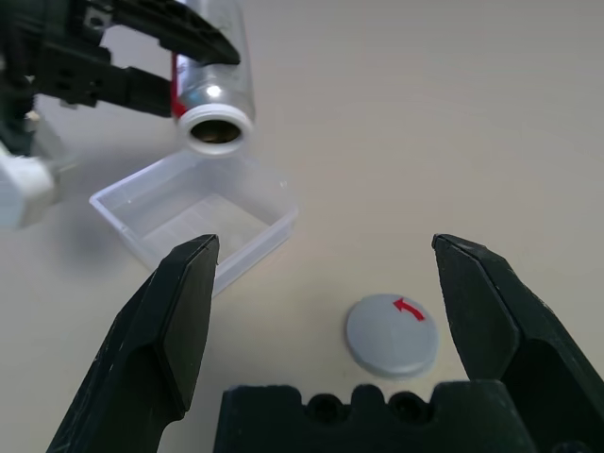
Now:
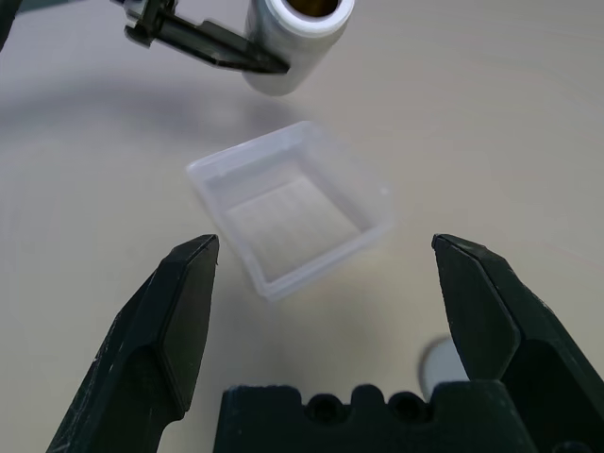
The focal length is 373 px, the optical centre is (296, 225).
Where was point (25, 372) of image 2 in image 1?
out of view
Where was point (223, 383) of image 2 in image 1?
hidden
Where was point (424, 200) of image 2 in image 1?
[323, 188]
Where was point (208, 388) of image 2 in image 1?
hidden
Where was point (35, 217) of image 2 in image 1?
out of view
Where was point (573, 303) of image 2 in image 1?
hidden
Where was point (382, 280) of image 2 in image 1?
[295, 263]
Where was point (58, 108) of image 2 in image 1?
out of view
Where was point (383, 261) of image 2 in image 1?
[294, 247]
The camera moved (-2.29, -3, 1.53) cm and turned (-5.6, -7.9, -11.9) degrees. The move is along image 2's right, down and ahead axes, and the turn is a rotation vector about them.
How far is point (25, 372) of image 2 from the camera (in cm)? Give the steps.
Same point in image 1: out of view, so can't triangulate
Depth by eye: about 20.7 cm
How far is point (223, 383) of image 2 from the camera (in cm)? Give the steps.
Same point in image 1: hidden, so can't triangulate
Depth by eye: about 19.5 cm
